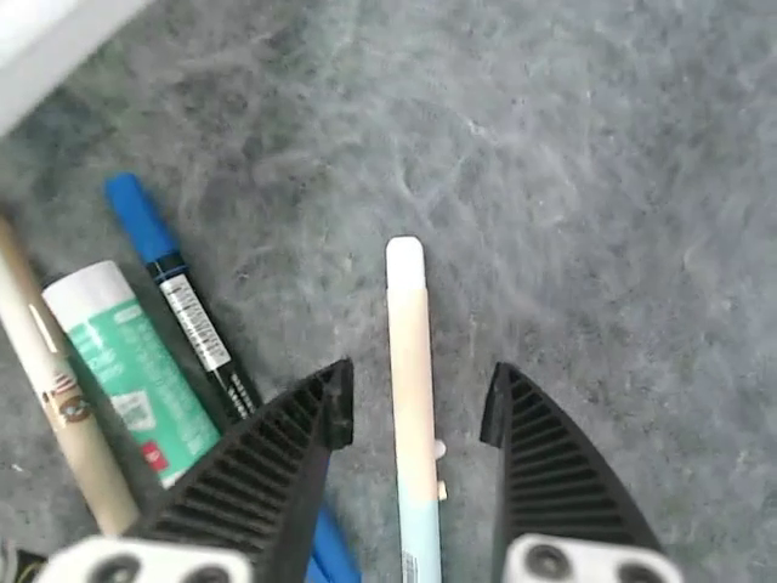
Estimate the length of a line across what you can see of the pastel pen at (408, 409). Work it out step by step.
Actual size ≈ 1.3 cm
Edges: (392, 411), (433, 408)
Size in the image = √((433 - 392)² + (411 - 408)²) = 41 px
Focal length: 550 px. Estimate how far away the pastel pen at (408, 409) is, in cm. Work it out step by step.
Depth = focal length × actual size / size in the image = 550 × 1.3 / 41 = 17.4 cm
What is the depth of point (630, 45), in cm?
17.5
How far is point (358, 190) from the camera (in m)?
0.169
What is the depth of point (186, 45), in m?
0.162
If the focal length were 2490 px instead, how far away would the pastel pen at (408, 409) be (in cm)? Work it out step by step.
Depth = focal length × actual size / size in the image = 2490 × 1.3 / 41 = 79.0 cm
